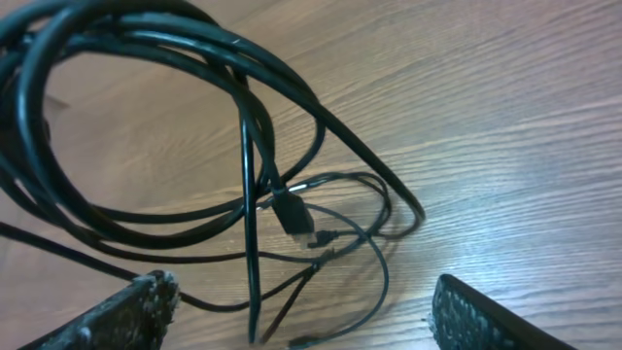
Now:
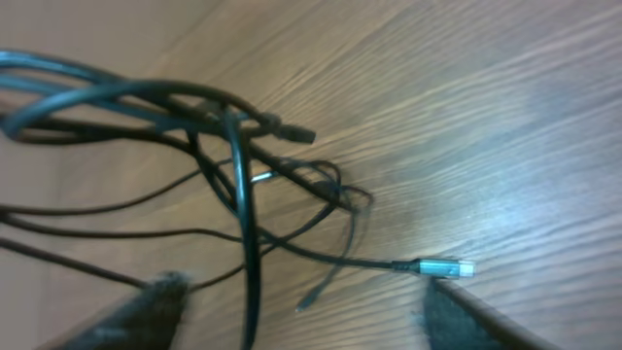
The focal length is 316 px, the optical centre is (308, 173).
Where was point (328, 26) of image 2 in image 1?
[341, 62]
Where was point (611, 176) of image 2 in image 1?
[586, 252]
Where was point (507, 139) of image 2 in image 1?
[496, 200]
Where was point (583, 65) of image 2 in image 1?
[571, 145]
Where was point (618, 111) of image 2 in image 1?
[598, 193]
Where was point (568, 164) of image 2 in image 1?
[549, 234]
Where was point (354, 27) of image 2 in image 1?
[366, 68]
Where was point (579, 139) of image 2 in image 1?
[561, 212]
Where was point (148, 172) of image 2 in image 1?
[135, 169]
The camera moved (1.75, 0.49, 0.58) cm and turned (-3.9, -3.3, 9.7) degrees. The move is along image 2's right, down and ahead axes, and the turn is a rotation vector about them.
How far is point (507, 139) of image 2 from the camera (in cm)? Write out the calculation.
Match in image 1: (496, 200)
Lens distortion: small
With the camera's turn undone = (496, 200) rotated by (3.9, 3.3, -9.7) degrees = (522, 144)
Disparity in x = 522 − 507 = 15 px
Pixels from centre = 522 − 308 = 214 px
Depth = (focal length × move right − pixels from centre × move ahead) ÷ disparity = (316 × 1.75 − 214 × 0.58) ÷ 15 = (553 − 124.12) ÷ 15 = 428.88 ÷ 15 = 28.6 cm
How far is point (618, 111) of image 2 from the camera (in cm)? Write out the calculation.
Match in image 1: (598, 193)
Lens distortion: small
With the camera's turn undone = (598, 193) rotated by (3.9, 3.3, -9.7) degrees = (632, 118)
Disparity in x = 632 − 618 = 14 px
Pixels from centre = 632 − 308 = 324 px
Depth = (focal length × move right − pixels from centre × move ahead) ÷ disparity = (316 × 1.75 − 324 × 0.58) ÷ 14 = (553 − 187.92) ÷ 14 = 365.08 ÷ 14 = 26.1 cm
